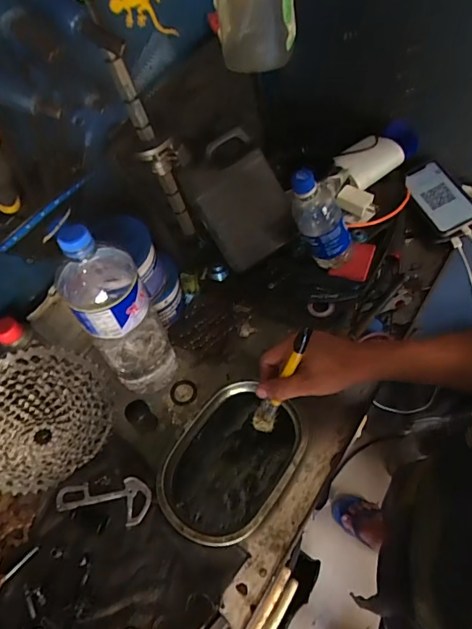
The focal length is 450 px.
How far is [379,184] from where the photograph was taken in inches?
30.17

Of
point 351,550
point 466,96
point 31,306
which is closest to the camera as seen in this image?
point 31,306

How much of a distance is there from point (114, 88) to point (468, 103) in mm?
574

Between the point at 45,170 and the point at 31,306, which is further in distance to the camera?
the point at 31,306

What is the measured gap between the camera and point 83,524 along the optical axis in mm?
580

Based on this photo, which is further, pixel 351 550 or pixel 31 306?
pixel 351 550

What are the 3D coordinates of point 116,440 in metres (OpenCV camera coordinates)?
(-0.170, 0.180, 0.636)

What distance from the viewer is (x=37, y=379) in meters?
0.557

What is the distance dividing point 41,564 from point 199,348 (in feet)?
1.155

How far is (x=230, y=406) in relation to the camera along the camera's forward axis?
25.53 inches

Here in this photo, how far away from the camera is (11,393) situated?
0.543 m

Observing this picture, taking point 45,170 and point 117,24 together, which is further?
point 117,24

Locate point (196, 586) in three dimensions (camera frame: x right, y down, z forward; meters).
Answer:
(-0.046, 0.315, 0.519)

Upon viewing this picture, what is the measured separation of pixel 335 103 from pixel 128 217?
485mm

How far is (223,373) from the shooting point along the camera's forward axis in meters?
0.695

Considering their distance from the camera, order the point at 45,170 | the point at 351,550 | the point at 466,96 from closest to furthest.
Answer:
the point at 45,170, the point at 466,96, the point at 351,550

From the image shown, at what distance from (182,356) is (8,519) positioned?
1.048 ft

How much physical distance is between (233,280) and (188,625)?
1.516ft

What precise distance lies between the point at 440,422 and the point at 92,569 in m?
0.880

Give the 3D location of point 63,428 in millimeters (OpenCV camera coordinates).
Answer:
(-219, 145, 568)

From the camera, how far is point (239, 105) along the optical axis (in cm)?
75.5

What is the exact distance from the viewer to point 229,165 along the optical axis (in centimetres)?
67.5

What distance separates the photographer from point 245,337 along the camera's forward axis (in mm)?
709
